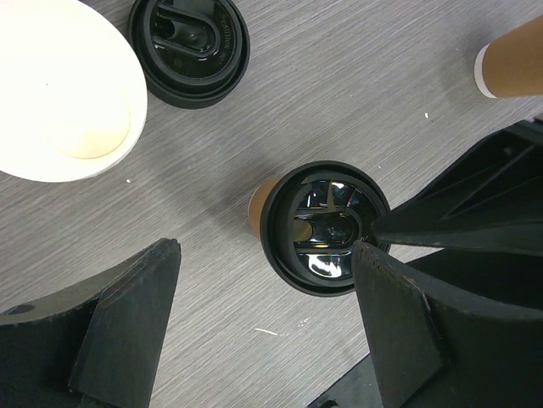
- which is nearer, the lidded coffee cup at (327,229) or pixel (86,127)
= pixel (86,127)
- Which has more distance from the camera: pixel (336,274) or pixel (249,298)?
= pixel (249,298)
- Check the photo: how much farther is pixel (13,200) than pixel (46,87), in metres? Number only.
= 0.087
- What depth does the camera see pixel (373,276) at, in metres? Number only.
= 0.119
